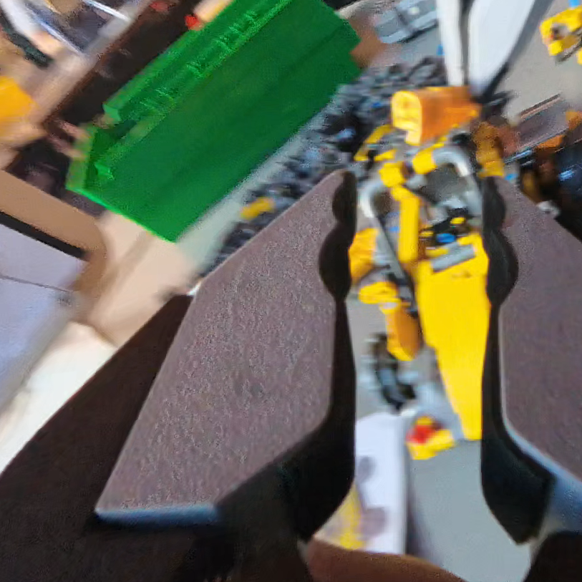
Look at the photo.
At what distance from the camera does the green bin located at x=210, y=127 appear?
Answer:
about 0.566 m
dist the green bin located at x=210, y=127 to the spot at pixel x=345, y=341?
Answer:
about 0.512 m
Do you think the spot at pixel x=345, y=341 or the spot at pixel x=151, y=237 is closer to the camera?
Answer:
the spot at pixel x=345, y=341
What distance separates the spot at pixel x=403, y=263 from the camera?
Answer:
about 0.259 m
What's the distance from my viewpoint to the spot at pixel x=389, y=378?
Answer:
about 0.265 m
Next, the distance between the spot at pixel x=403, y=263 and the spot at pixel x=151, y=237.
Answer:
about 0.475 m
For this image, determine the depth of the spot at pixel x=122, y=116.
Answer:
about 0.739 m
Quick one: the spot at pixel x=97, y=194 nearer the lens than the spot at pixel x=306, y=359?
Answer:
nope
